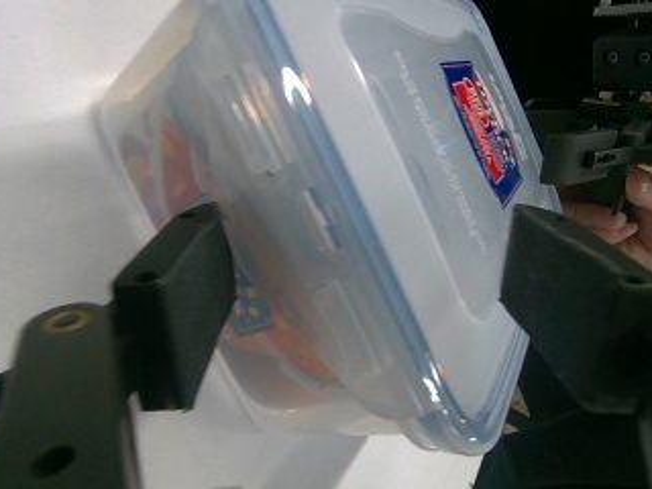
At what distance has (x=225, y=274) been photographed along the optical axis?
0.091 meters

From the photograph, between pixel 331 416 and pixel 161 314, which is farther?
pixel 331 416

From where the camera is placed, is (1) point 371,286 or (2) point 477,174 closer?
(1) point 371,286

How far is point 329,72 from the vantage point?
0.085 meters

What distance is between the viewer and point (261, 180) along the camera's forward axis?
0.081 metres

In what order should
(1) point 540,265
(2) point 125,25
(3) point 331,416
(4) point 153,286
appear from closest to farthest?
(4) point 153,286
(1) point 540,265
(3) point 331,416
(2) point 125,25

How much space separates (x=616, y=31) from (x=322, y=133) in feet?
0.821

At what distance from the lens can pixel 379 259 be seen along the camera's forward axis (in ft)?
0.259

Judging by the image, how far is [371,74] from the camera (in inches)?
3.86

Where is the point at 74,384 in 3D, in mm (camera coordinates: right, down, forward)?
(-30, 17, 54)

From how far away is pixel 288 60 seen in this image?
76 mm

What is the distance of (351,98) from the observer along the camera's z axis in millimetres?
88

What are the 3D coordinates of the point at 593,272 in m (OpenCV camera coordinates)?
(0.047, 0.005, 0.075)

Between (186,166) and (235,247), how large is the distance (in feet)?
0.067

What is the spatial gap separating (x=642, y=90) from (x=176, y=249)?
0.266 meters

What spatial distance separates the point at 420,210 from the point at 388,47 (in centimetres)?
4.4

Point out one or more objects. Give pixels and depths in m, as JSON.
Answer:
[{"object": "container", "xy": [357, 204], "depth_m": 0.078}]

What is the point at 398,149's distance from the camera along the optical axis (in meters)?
0.097
